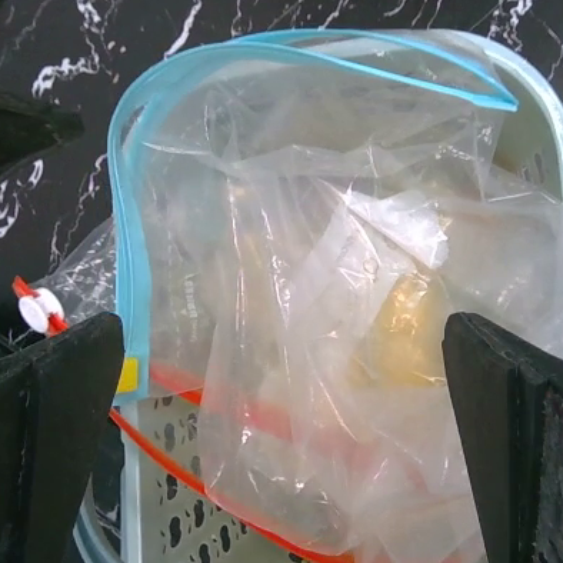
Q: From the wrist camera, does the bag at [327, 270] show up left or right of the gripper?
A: right
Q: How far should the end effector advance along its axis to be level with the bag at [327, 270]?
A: about 0.069m
